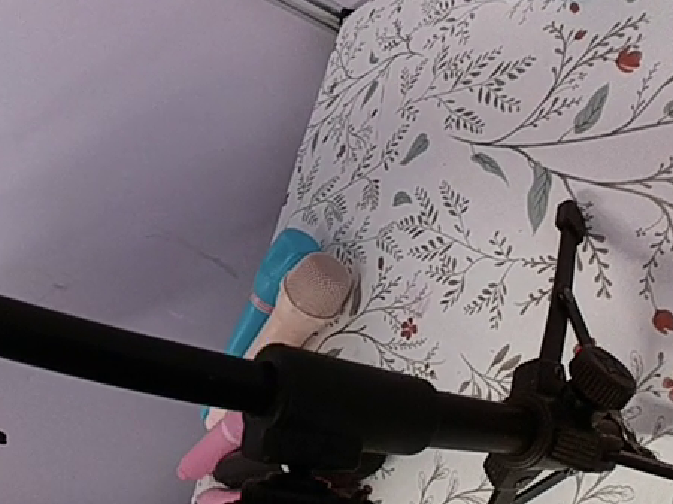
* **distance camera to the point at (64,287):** 20.1 inches
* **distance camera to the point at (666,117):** 7.7 inches
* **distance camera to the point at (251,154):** 24.0 inches
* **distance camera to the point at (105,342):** 3.1 inches
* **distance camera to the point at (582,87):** 9.6 inches
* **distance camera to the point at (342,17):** 23.9 inches
